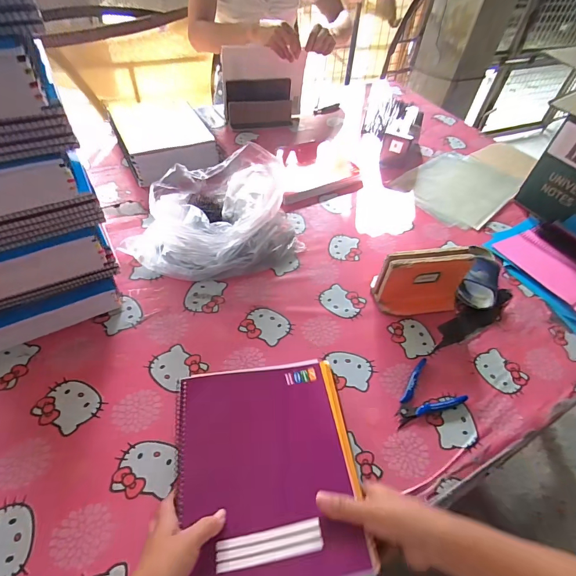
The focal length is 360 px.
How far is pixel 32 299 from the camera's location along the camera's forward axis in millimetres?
558

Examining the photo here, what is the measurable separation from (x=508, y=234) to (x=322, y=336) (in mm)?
578

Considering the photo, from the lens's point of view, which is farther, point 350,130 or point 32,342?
point 350,130

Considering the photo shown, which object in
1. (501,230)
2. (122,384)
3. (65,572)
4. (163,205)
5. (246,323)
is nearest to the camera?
(65,572)

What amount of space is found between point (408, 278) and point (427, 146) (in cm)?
71.4

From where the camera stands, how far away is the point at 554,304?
0.726 metres

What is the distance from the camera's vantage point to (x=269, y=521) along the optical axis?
0.395 m

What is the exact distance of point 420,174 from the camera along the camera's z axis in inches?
40.70

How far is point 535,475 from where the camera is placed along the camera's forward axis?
4.611 feet

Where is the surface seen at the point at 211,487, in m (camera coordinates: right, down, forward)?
(-0.090, 0.234, 0.420)

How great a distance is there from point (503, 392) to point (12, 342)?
80.0cm

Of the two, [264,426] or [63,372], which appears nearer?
[264,426]

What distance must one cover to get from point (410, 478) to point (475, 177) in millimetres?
882

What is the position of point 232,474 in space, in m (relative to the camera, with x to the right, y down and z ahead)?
(-0.067, 0.225, 0.433)

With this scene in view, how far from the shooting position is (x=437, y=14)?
197.7cm

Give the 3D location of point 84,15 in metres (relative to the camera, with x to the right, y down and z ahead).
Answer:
(-0.810, -1.083, 1.427)

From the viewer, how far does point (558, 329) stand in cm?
68.4

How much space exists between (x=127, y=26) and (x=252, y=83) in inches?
31.39

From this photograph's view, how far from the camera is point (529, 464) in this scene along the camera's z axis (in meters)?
1.426

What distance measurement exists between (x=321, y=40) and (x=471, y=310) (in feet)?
2.836

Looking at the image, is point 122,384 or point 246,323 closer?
point 122,384

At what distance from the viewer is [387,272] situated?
638 mm

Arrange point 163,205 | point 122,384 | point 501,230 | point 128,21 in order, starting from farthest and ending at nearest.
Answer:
point 128,21
point 501,230
point 163,205
point 122,384
